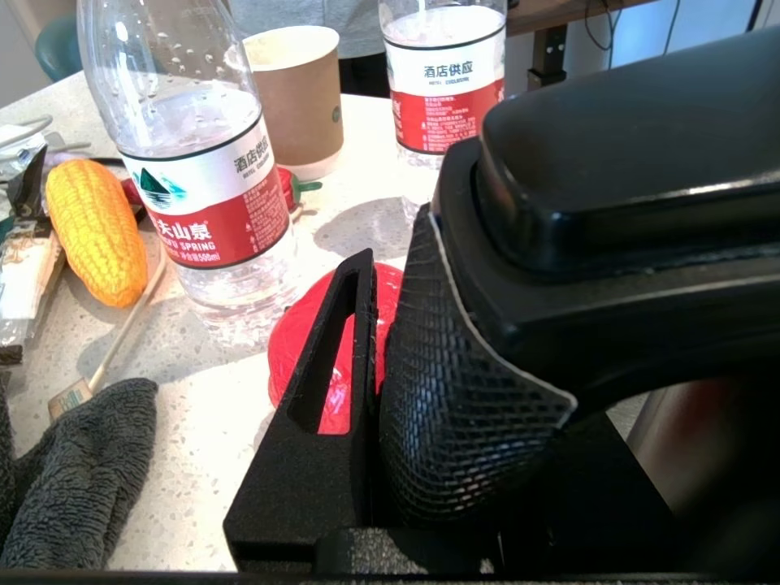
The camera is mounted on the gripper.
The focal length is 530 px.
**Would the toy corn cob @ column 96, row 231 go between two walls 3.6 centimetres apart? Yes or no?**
no

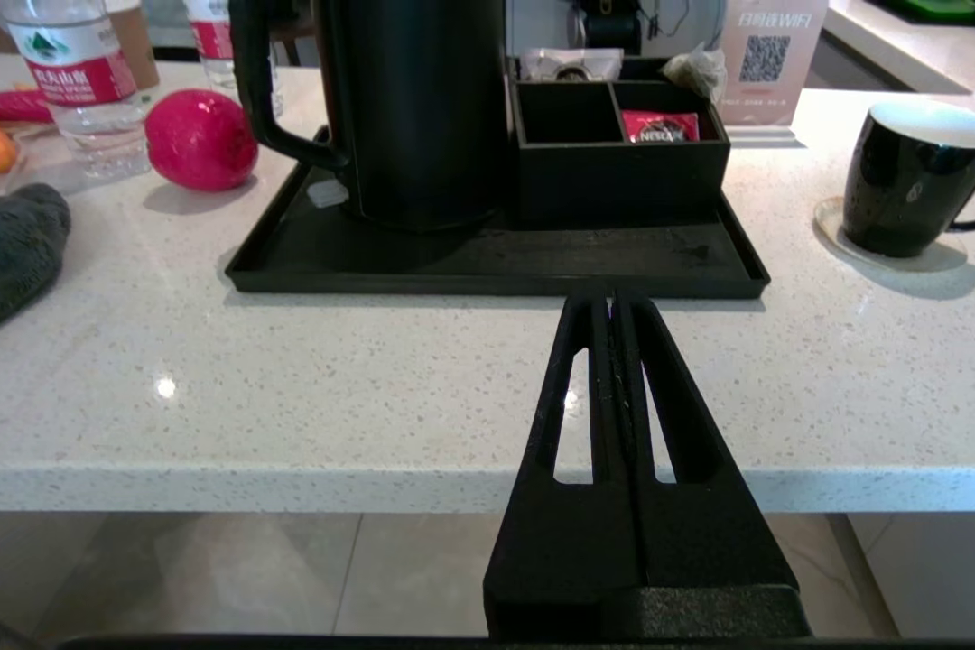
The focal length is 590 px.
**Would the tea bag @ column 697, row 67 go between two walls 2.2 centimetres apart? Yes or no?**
no

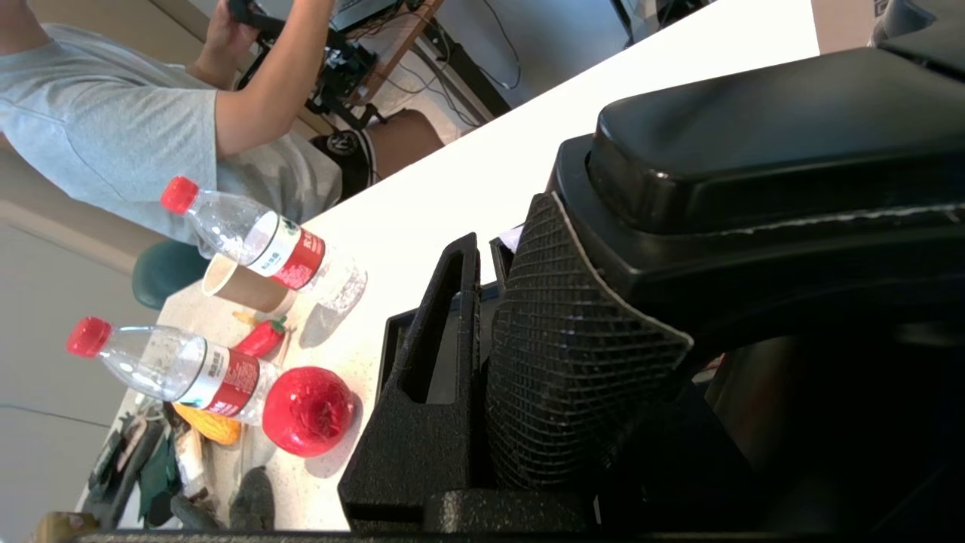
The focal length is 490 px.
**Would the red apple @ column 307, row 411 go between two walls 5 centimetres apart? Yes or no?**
no

